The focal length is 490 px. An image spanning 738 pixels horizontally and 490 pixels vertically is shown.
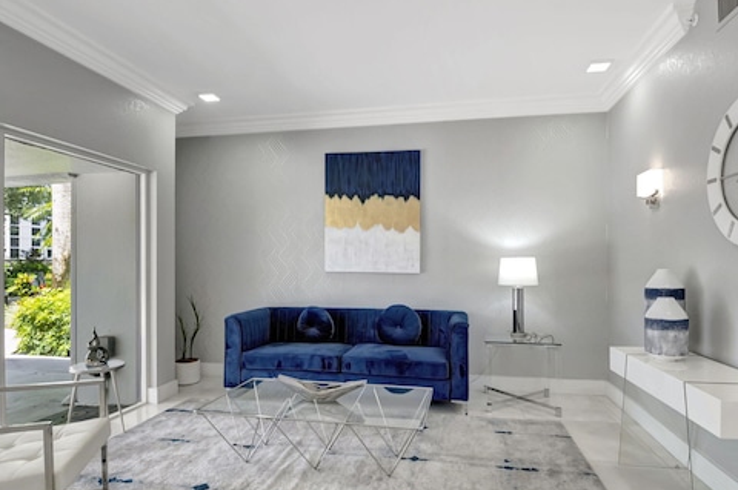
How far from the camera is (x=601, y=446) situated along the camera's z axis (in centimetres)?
323

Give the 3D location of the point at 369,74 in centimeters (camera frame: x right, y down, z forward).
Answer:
(1, -139, 409)

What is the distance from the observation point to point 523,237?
4724 millimetres

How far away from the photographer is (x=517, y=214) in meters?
4.75

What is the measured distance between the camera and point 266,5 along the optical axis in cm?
305

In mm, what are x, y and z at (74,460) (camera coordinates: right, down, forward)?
(-1279, 937, 2091)

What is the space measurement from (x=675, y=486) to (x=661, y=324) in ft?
2.99

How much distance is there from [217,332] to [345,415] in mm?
2883

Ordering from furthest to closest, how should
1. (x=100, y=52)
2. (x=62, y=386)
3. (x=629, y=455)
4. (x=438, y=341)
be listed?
(x=438, y=341)
(x=100, y=52)
(x=629, y=455)
(x=62, y=386)

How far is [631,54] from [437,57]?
56.5 inches

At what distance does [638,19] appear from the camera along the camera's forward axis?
3.25 meters

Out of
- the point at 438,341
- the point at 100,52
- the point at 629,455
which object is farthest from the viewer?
the point at 438,341

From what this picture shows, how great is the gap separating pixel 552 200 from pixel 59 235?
4.15 meters

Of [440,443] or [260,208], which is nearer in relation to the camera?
[440,443]

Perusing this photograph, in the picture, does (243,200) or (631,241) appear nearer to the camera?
(631,241)

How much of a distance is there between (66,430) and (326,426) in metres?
1.68

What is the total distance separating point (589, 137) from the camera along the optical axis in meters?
4.65

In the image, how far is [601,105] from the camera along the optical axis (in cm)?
458

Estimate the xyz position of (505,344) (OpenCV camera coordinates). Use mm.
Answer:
(1214, 897, 4343)

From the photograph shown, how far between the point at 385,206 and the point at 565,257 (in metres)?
1.79

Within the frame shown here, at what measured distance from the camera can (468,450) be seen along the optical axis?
314 cm

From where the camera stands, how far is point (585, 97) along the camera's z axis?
4.57 metres
